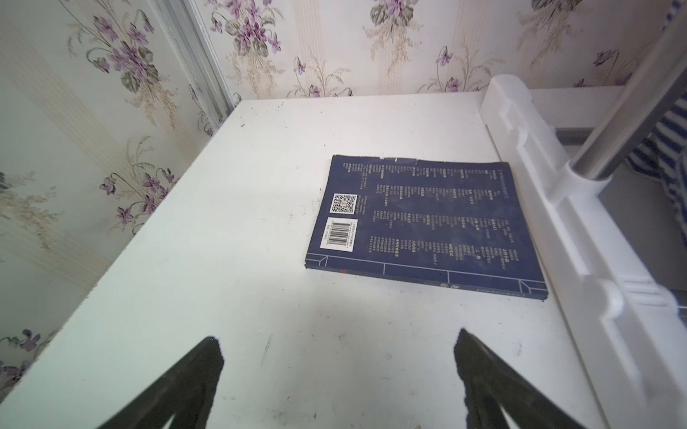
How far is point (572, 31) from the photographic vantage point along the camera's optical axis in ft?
1.087

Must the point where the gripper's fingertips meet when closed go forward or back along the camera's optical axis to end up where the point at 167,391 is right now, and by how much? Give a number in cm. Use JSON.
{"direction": "back", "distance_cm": 2.8}

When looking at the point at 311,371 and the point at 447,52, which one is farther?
the point at 447,52

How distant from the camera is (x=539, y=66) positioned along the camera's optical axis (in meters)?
0.362

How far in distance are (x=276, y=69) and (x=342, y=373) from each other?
437 millimetres

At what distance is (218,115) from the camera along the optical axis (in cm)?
46.0

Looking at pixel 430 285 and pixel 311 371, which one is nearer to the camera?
pixel 311 371

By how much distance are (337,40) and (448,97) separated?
0.192 metres

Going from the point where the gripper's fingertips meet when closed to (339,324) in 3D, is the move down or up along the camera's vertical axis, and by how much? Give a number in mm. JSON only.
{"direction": "down", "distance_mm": 29}

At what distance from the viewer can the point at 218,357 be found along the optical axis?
3.71 inches

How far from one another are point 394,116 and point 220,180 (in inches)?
9.98

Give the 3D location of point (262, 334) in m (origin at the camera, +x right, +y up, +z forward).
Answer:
(-0.059, -0.088, 0.184)

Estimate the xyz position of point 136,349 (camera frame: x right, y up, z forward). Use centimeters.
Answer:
(-15.9, -10.1, 18.9)

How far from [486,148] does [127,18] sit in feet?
1.575

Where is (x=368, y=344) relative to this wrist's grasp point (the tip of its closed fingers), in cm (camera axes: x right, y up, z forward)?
(2.0, -3.8, 7.5)

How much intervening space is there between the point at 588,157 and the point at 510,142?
9.7cm

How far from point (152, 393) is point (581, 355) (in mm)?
216

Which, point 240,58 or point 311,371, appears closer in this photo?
point 311,371

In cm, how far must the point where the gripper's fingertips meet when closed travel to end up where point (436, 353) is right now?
10.0

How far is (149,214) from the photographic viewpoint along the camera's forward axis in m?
0.354

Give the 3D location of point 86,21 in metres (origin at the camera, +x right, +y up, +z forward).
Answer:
(-0.288, 0.202, 0.273)

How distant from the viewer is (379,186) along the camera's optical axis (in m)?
0.251

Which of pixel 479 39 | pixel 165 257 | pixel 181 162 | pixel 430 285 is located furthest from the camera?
pixel 181 162

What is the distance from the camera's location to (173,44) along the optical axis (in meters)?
0.373

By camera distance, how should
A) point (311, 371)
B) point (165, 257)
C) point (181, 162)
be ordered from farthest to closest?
point (181, 162), point (165, 257), point (311, 371)

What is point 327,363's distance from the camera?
6.54 inches

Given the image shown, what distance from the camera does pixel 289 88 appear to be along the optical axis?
17.28 inches
